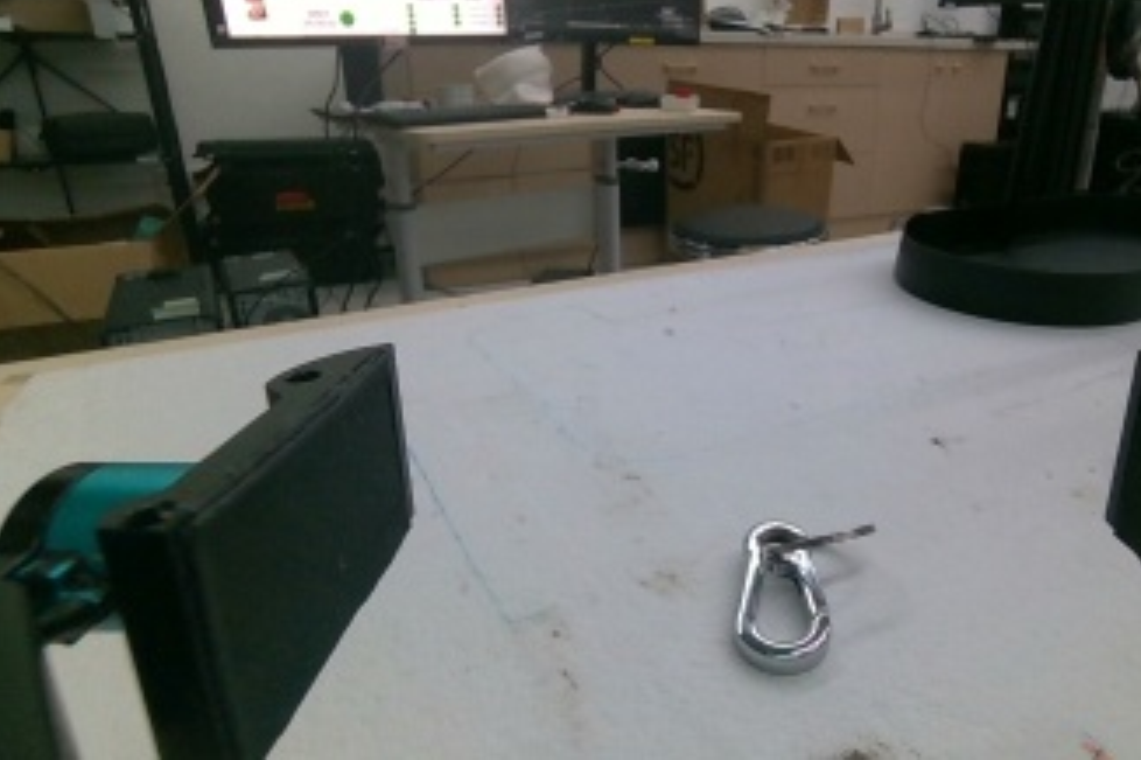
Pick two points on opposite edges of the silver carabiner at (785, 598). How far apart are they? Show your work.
True span ≈ 2.2 cm
Edges: (740, 598), (824, 598)
Apparent span = 824 - 740 = 84 px
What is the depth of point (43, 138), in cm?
244.5
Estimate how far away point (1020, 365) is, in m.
0.36
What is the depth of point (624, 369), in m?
0.35
